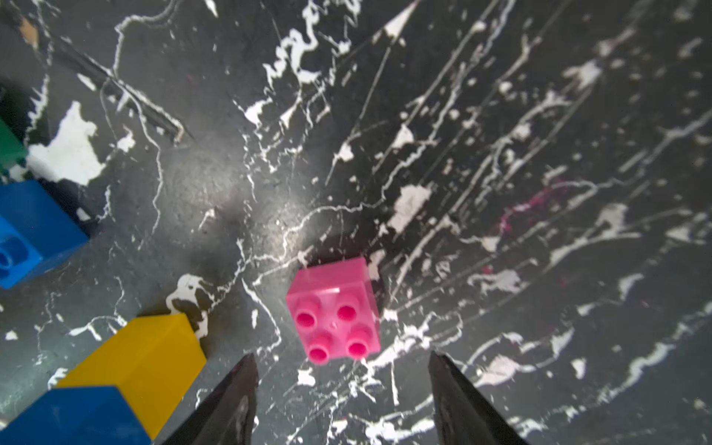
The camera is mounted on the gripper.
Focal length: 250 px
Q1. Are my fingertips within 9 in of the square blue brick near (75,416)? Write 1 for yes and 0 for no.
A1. 1

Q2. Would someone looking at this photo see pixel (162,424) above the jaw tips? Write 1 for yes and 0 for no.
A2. 0

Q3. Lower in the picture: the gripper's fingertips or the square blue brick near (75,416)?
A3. the square blue brick near (75,416)

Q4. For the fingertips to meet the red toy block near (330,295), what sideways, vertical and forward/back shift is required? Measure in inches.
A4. 0.3 in left, 1.0 in up, 0.4 in forward

